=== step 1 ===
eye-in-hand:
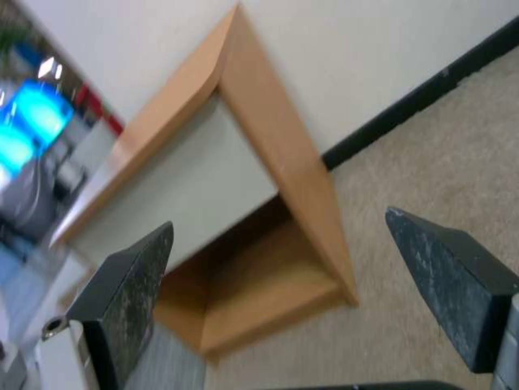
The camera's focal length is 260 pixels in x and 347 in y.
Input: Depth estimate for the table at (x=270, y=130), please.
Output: 42.6 cm
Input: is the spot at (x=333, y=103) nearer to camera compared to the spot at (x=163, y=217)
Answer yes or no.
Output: no
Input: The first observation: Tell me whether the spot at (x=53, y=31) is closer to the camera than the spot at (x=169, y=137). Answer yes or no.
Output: no
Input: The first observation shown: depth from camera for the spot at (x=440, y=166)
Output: 59.8 cm
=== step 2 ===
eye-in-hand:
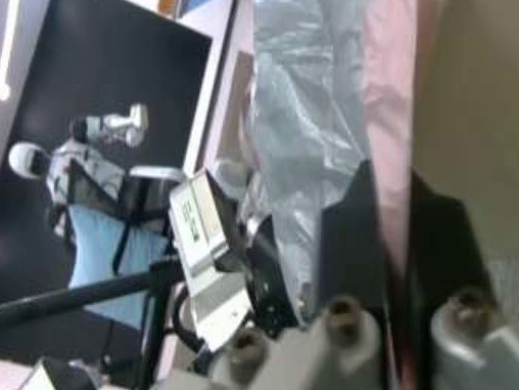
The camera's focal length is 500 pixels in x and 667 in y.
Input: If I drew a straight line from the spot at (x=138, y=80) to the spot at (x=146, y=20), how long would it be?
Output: 51.6 cm
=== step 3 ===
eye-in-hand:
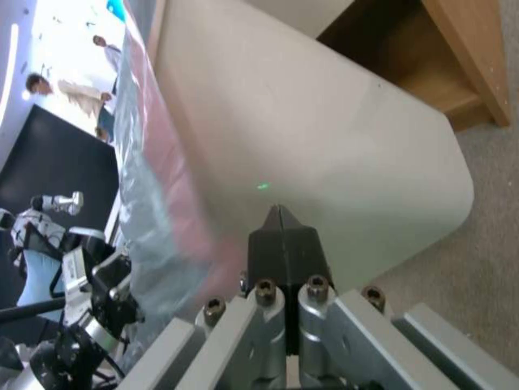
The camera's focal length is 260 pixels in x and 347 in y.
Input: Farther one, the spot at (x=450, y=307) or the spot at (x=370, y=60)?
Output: the spot at (x=370, y=60)
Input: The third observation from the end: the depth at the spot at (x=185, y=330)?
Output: 63.1 cm
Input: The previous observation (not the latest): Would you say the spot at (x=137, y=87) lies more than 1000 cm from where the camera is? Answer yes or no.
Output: no
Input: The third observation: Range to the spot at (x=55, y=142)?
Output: 471.4 cm
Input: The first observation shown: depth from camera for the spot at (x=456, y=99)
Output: 66.1 cm
